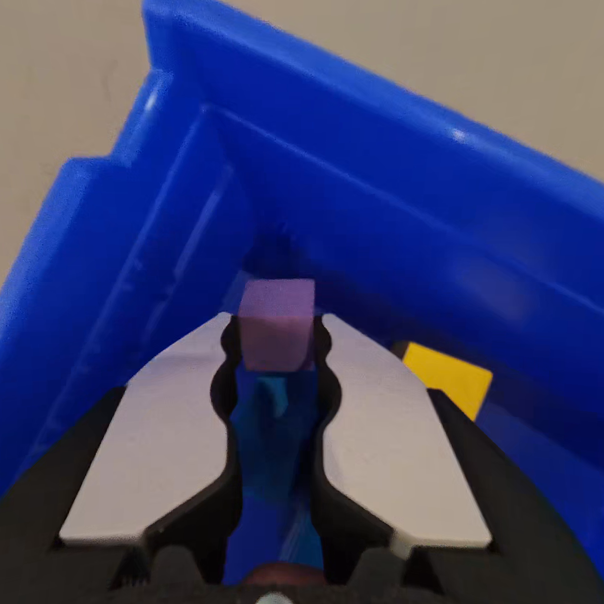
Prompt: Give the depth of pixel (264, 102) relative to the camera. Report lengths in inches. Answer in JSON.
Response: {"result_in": 3.4}

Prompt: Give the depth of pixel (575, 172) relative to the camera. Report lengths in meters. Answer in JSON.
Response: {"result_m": 0.071}

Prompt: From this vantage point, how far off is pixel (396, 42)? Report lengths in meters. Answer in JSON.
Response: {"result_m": 0.183}

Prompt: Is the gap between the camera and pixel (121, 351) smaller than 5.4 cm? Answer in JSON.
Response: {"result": false}

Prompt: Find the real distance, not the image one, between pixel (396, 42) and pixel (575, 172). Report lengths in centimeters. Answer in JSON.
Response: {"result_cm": 14.1}

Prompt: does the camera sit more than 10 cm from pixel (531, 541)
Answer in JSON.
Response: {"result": false}

